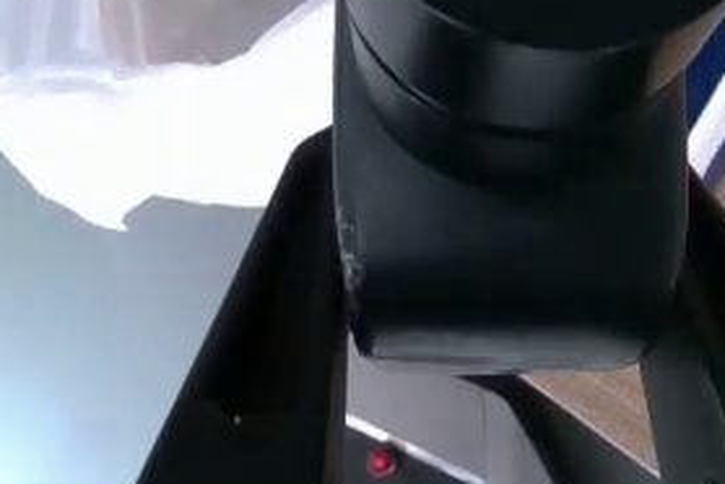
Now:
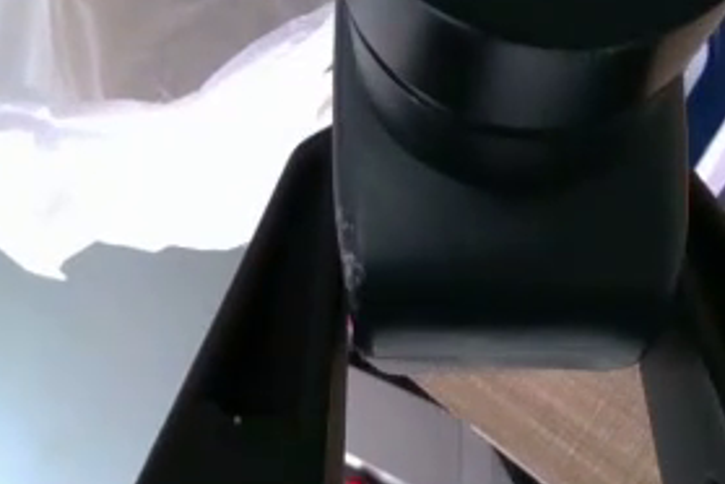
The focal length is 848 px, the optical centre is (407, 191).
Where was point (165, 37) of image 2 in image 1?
[207, 11]
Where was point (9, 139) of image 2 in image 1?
[72, 101]
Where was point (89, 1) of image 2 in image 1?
out of view
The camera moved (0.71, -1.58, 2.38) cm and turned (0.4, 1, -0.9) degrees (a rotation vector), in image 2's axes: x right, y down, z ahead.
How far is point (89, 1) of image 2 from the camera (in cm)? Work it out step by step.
Same point in image 1: out of view, so can't triangulate
Depth by eye ≈ 37.2 cm
